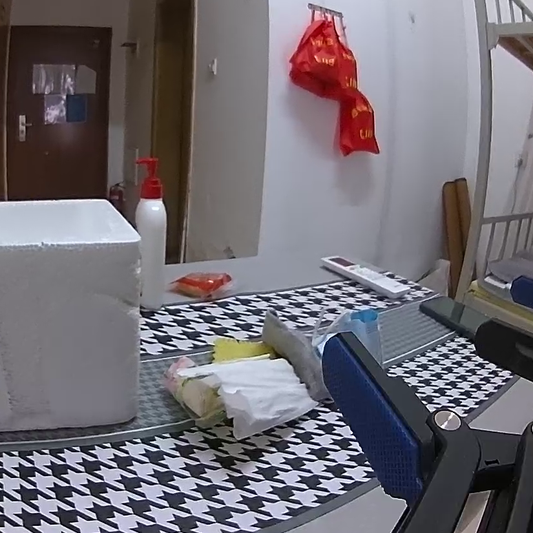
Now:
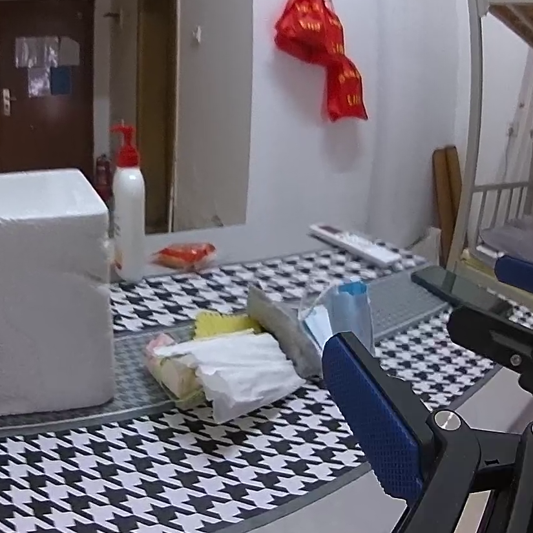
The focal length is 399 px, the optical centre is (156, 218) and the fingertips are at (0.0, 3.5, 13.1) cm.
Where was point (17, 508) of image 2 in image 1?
[44, 517]
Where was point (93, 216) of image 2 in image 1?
[128, 244]
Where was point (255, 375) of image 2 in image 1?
[272, 395]
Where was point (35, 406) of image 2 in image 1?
[59, 422]
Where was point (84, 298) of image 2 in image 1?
[117, 321]
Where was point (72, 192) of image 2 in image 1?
[105, 221]
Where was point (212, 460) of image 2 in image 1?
[231, 474]
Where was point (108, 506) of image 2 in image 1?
[132, 515]
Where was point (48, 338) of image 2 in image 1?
[78, 358]
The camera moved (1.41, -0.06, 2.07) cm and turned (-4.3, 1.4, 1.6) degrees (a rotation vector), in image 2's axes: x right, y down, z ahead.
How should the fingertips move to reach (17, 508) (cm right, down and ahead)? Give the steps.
Match in image 1: (44, 517)
Lens distortion: large, but it has little effect on this depth
With the camera's turn undone = (44, 517) rotated by (4.3, -1.4, -1.6) degrees = (47, 477)
Shift in y = 477 − 508 = -31 px
Pixels from centre = 477 − 218 = 259 px
Depth = (focal length × move down − pixels from centre × move ahead) ÷ shift = (399 × (-0.06) − 259 × 2.07) ÷ (-31) = (-23.94 − 536.13) ÷ (-31) = -560.07 ÷ (-31) = 18.1 cm
Right of the camera ≈ -8.3 cm
Down from the camera ≈ 17.3 cm
From the fingertips = (right, down, depth) − fingertips = (-8.3, 17.3, 18.1) − (0.0, 3.5, 13.1) = (-8.3, 13.8, 5.0) cm
Between the fingers? no
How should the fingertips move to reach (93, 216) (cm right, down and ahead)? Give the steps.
Match in image 1: (128, 244)
Lens distortion: small
With the camera's turn undone = (128, 244) rotated by (4.3, -1.4, -1.6) degrees = (119, 215)
Shift in x = 119 − 93 = 26 px
Pixels from centre = 119 − 156 = -37 px
Depth = (focal length × move right − pixels from centre × move ahead) ÷ shift = (399 × 1.41 − (-37) × 2.07) ÷ 26 = (562.59 − (-76.59)) ÷ 26 = 639.18 ÷ 26 = 24.6 cm
Right of the camera = (x − centre x) × depth ÷ focal length = (93 − 156) × 24.6 ÷ 399 = -3.9 cm
Down from the camera = (y − centre y) × depth ÷ focal length = (216 − 218) × 24.6 ÷ 399 = -0.1 cm
From the fingertips = (right, down, depth) − fingertips = (-3.9, -0.1, 24.6) − (0.0, 3.5, 13.1) = (-3.9, -3.6, 11.5) cm
Between the fingers? no
